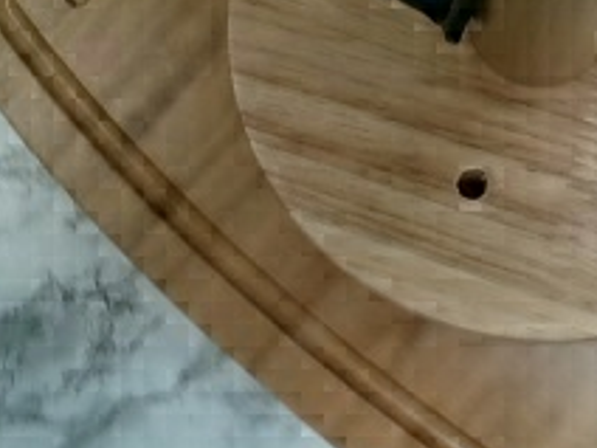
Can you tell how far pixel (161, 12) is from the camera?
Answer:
26.5 cm
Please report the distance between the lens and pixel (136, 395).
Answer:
27.8 cm
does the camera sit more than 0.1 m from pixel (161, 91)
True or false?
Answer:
true
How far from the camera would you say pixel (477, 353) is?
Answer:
24.3 cm
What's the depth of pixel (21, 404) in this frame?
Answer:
28.6 cm
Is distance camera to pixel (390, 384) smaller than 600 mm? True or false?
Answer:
true
